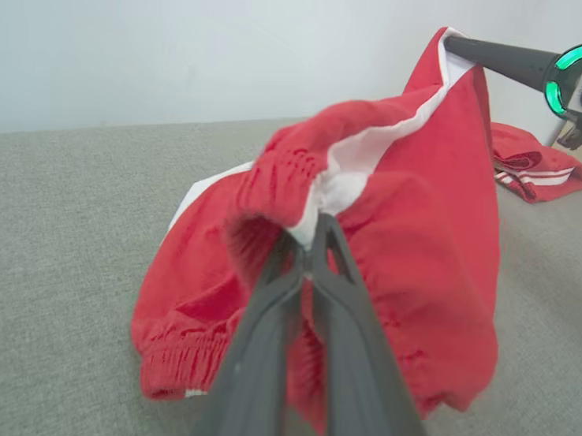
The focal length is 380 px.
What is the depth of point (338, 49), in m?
0.659
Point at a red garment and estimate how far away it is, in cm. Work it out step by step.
Pixel: (539, 170)
Opposite edges: (519, 194), (545, 146)
Span in the image = √((545 − 519)² + (194 − 146)²) = 55 px
Actual span ≈ 6.5 cm
Depth = focal length × actual span ÷ span in the image = 380 × 6.5 ÷ 55 = 44.9 cm
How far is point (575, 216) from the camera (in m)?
0.483
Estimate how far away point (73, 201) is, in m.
0.267
